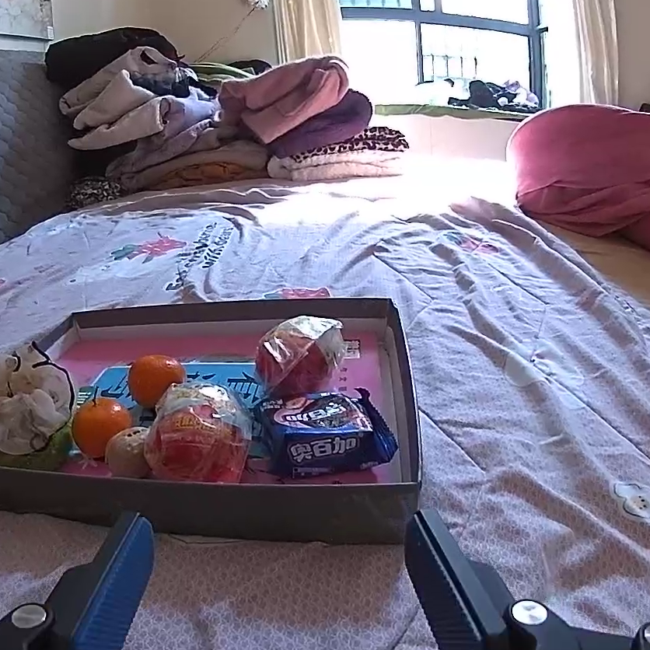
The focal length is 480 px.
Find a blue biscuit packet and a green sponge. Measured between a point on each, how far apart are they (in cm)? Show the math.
Blue biscuit packet: pixel (322, 435), depth ≈ 23.7 cm
Green sponge: pixel (43, 456), depth ≈ 25.3 cm
Offset in the image plane ≈ 16.0 cm
Depth offset = 25.3 - 23.7 = 1.6 cm
Straight-line distance = √(offset in the image plane² + depth offset²) = √(16.0² + 1.6²) = 16.1 cm
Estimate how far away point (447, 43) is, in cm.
255.8
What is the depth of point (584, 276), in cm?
42.0
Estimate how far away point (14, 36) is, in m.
1.139
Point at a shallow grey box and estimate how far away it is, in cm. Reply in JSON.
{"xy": [256, 516], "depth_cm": 21.5}
